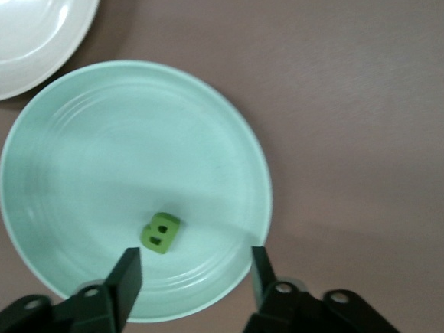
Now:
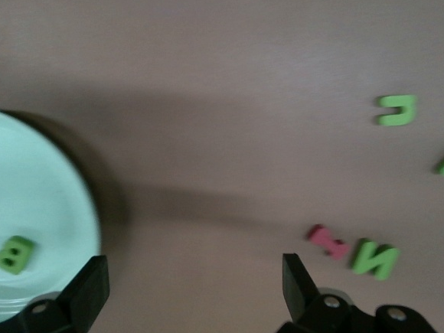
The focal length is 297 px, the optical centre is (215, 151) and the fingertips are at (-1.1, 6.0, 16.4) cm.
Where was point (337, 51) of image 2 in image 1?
out of view
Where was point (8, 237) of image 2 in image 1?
[154, 214]
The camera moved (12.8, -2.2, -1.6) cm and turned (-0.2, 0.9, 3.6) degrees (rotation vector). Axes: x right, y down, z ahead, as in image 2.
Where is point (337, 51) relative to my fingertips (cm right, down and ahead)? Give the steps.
Same point in image 1: out of view, so can't triangulate
Depth ≈ 22.5 cm
Right of the camera ≈ 9.4 cm
Down from the camera ≈ -7.6 cm
Offset = (right, down, depth) - fingertips = (9.4, -7.6, 22.5) - (-1.1, 6.0, 16.4) = (10.5, -13.6, 6.1) cm
Between the fingers? no
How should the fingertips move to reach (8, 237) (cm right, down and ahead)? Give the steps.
Same point in image 1: (154, 214)
Lens distortion: small
Corrected for the turn = (154, 214) rotated by (0.2, -0.9, -3.6) degrees = (153, 217)
Parallax in x = 153 - 8 = 145 px
Pixels from centre = 153 - 215 = -62 px
Depth = (focal length · move right - pixels from centre · move ahead) / parallax = (297 · 12.8 - (-62) · (-1.6)) / 145 = (3801.6 - 99.2) / 145 = 3702.4 / 145 = 25.5 cm
Right of the camera ≈ -17.9 cm
Down from the camera ≈ 7.5 cm
Offset = (right, down, depth) - fingertips = (-17.9, 7.5, 25.5) - (-1.1, 6.0, 16.4) = (-16.8, 1.5, 9.1) cm
Between the fingers? no
